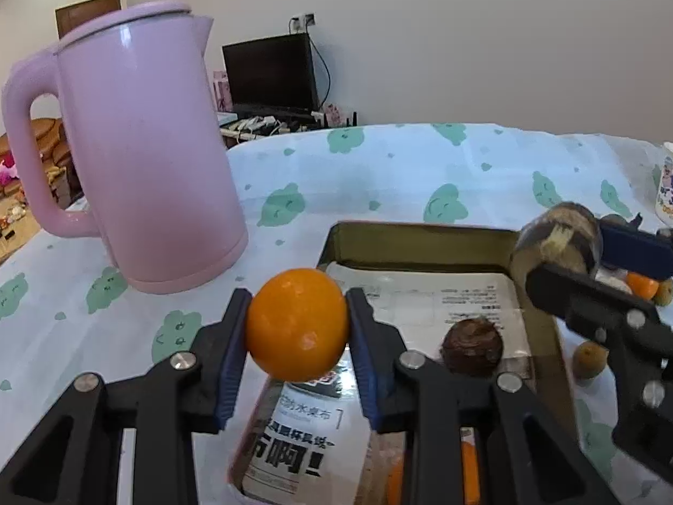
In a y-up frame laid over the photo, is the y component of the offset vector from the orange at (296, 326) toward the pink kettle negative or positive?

positive

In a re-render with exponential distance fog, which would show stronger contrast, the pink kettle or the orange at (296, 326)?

the orange

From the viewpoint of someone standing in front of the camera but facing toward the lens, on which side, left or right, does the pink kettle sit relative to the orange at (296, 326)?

right

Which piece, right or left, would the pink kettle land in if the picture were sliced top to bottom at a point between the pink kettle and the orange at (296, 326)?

left

